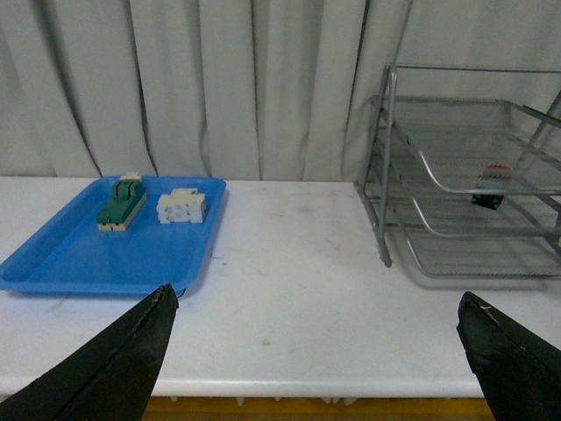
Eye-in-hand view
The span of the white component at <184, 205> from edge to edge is 8.2 cm.
